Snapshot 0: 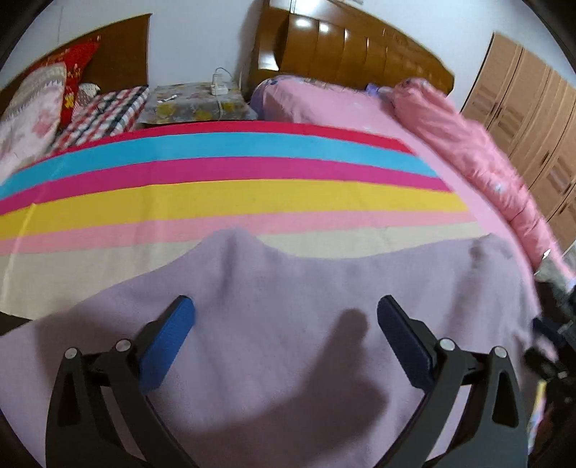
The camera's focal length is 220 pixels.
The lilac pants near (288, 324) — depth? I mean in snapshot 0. 11.9 cm
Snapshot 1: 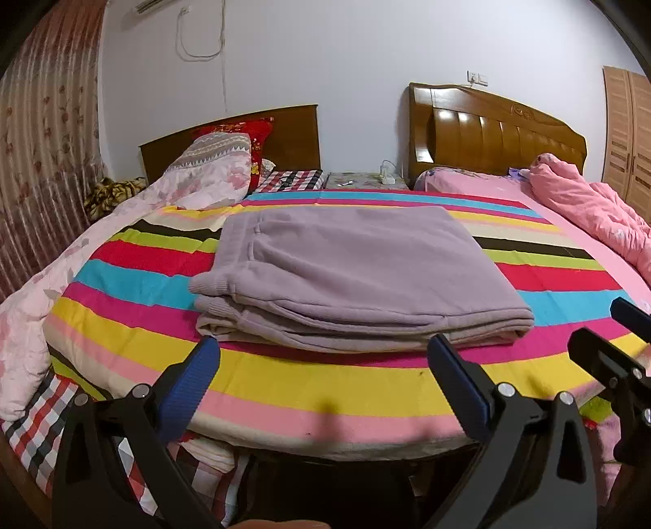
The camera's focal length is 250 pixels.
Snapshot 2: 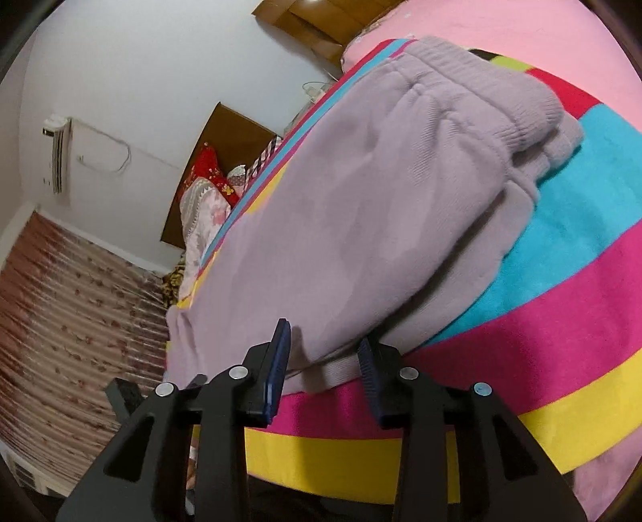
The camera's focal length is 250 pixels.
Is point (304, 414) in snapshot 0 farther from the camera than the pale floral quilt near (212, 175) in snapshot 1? No
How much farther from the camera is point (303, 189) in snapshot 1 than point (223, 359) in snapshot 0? 117.0 cm
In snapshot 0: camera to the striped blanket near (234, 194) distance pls 18.5 cm
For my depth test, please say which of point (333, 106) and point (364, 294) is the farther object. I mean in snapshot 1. Point (333, 106)
